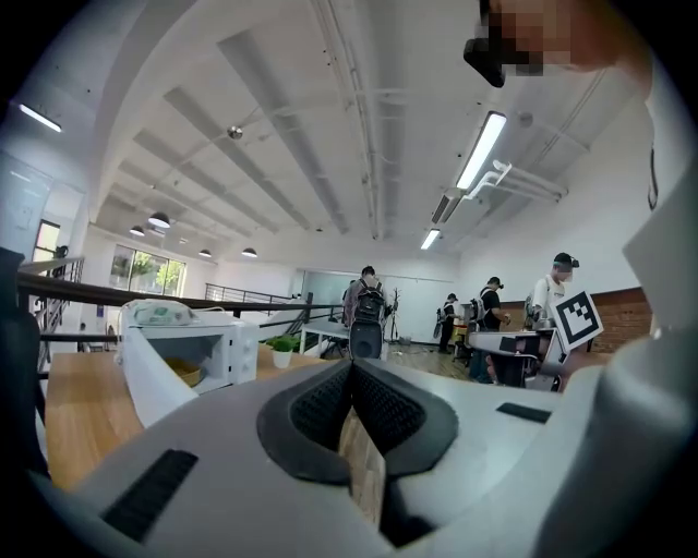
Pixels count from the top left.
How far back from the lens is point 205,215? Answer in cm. 399.4
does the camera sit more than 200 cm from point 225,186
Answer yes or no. yes
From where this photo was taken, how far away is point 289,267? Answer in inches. 220.2
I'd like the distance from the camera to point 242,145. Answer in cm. 225.8
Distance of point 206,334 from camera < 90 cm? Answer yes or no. yes
